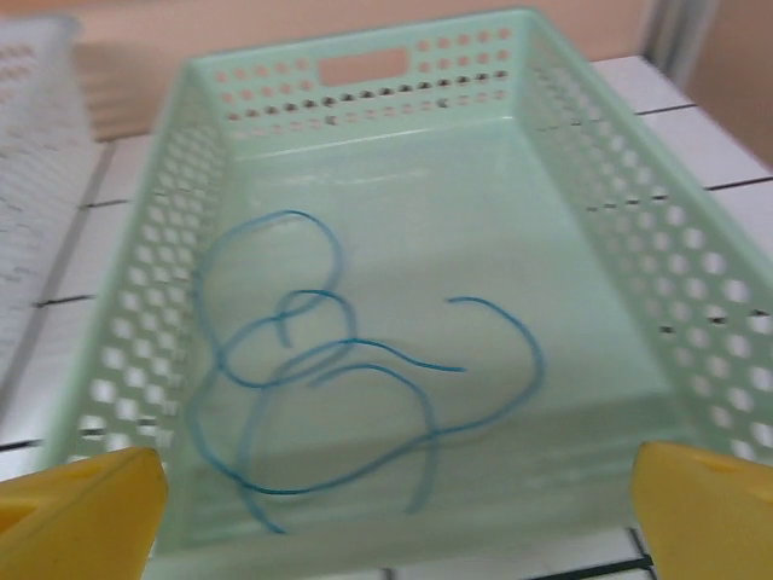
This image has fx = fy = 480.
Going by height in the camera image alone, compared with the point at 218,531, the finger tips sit higher.
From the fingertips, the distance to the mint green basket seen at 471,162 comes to 30.1 cm.
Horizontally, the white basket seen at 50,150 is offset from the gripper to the left.
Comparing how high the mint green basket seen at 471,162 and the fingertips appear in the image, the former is higher.
